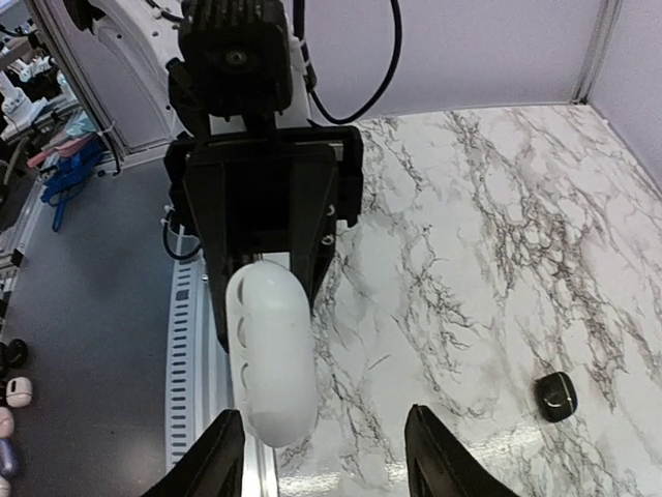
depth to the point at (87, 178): 619 millimetres
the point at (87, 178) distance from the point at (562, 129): 946 millimetres
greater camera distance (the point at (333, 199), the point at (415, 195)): The point at (415, 195)
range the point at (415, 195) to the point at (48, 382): 602 millimetres
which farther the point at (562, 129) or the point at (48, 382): The point at (562, 129)
